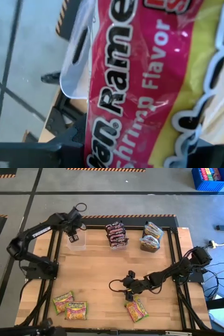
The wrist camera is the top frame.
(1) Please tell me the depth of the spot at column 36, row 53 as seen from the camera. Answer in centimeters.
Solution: I'd estimate 136.9 centimeters.
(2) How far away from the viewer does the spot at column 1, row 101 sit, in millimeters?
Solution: The depth is 1692 millimeters.
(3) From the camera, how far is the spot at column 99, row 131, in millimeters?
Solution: 62 millimeters, roughly.
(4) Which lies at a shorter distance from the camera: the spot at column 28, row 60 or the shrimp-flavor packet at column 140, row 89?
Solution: The shrimp-flavor packet at column 140, row 89 is nearer the lens.
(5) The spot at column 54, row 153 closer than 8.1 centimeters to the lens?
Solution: yes
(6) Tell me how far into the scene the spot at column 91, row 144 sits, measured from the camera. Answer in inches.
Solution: 2.5 inches, roughly.
